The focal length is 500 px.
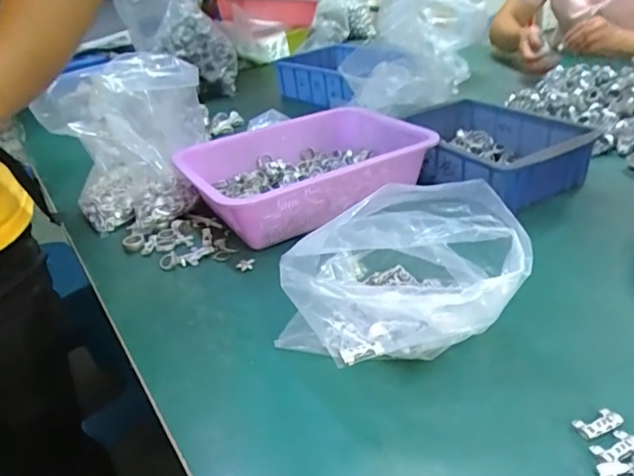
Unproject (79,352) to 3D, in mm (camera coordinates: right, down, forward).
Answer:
(-620, 299, 1304)

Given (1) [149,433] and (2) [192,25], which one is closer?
(1) [149,433]

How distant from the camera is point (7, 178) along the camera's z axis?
1.731 ft

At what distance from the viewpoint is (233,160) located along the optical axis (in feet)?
2.416

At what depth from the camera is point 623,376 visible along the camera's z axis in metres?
0.373

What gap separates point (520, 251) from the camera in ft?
1.148

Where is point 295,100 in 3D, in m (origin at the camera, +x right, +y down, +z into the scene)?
(-0.050, -0.326, 1.186)

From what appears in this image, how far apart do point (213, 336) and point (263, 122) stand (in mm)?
416

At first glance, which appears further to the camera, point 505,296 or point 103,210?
point 103,210

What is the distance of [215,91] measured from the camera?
127.7cm

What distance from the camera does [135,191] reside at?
26.72 inches

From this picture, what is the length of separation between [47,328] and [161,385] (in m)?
0.208

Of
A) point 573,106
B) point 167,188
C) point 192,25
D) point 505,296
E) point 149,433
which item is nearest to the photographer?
point 505,296

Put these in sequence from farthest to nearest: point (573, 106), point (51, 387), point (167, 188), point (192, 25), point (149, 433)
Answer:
point (192, 25), point (149, 433), point (573, 106), point (167, 188), point (51, 387)

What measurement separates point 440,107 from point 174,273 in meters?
0.493

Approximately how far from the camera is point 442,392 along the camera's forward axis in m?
0.381

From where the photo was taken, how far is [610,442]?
323 mm

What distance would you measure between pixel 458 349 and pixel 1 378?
47.1 cm

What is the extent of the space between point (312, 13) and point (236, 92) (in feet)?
1.905

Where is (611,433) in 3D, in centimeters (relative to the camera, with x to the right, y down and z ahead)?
(19.4, 12.8, 32.8)

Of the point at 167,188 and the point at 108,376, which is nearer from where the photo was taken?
the point at 167,188

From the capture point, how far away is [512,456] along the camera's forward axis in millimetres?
330

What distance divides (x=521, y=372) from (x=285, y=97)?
94.9 cm
